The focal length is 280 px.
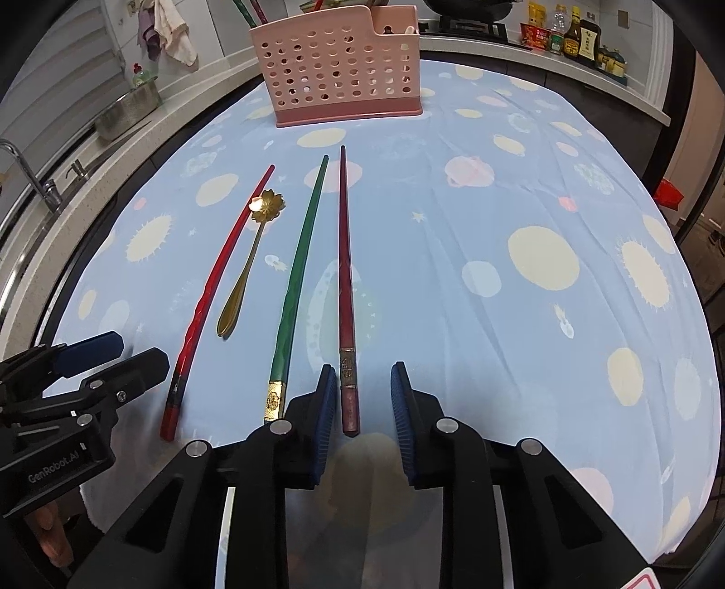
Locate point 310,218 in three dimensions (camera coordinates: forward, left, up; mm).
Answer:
(186, 37, 59)

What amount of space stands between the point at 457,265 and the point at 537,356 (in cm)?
6.7

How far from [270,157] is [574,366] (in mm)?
302

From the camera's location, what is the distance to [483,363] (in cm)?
12.2

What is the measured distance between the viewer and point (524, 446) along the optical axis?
0.06m

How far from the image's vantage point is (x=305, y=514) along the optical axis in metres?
0.09

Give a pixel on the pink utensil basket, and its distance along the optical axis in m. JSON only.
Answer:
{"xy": [337, 75], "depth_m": 0.234}

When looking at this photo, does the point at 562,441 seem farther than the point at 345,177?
No

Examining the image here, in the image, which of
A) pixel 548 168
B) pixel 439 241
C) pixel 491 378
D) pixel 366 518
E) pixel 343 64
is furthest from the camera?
pixel 343 64

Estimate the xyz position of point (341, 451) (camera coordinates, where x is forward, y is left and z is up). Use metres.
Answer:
(0.109, 0.010, -0.063)

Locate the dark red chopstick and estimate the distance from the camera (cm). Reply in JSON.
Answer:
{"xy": [345, 290], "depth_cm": 15.2}

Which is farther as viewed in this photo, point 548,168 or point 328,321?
point 548,168

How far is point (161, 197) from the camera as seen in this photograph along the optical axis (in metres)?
0.25

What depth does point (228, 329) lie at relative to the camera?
0.15 m

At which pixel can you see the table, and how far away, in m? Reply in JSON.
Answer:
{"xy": [498, 204], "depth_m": 0.175}

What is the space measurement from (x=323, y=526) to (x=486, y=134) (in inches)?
13.24

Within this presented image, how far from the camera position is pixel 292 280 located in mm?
159

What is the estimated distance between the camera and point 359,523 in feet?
0.30

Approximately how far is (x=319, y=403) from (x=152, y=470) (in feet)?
0.40

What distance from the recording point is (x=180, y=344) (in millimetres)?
146
